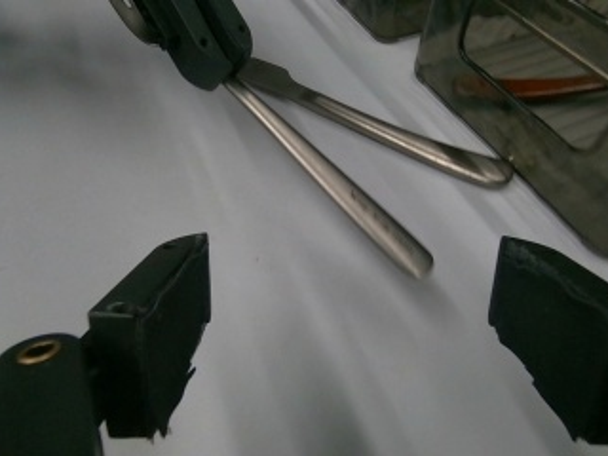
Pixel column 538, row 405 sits 0.138 m from the camera.
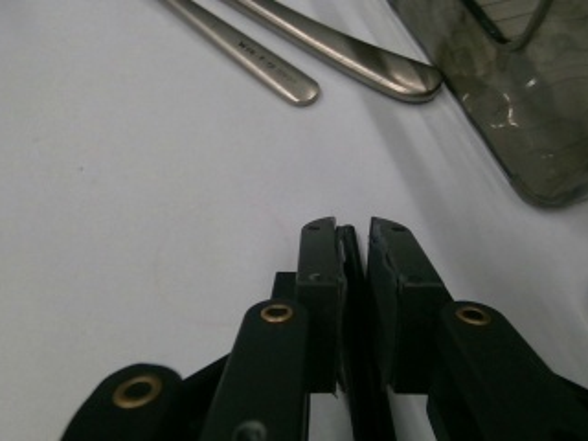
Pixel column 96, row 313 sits 0.112 m from the camera.
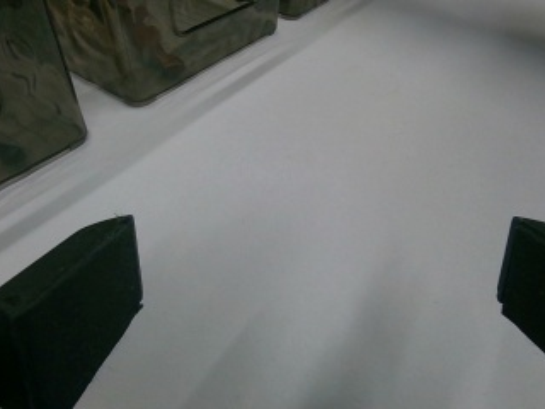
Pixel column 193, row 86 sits 0.239 m from the camera.
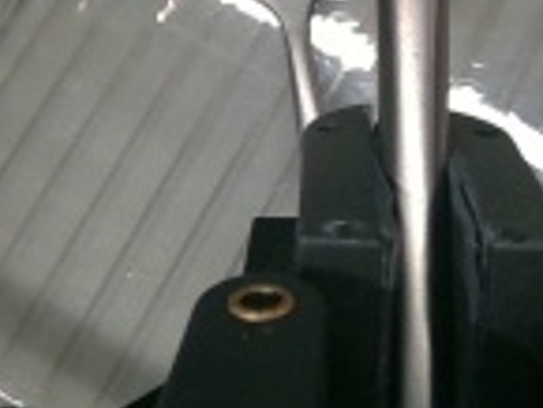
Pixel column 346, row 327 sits 0.074 m from the camera.
